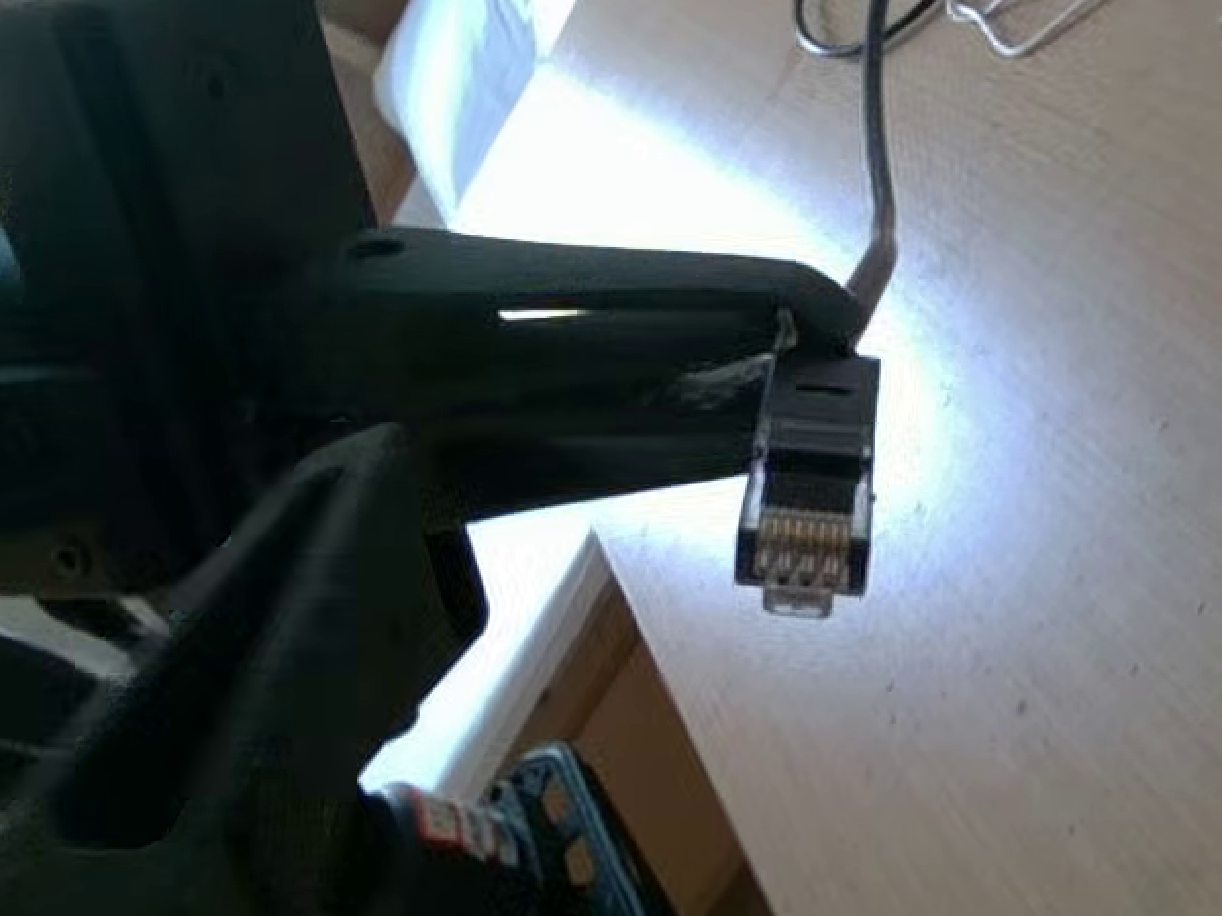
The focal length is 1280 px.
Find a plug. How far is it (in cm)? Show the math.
Pixel: (807, 503)
Endpoints: (750, 480), (872, 489)
Span in pixels = √((872 - 750)² + (489 - 480)²) = 122 px
Physical span ≈ 1.2 cm
Distance from the camera = focal length · physical span / span in pixels = 1280 · 1.2 / 122 = 12.6 cm
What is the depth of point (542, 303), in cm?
15.1
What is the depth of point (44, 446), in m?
0.15
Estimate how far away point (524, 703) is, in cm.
138.1
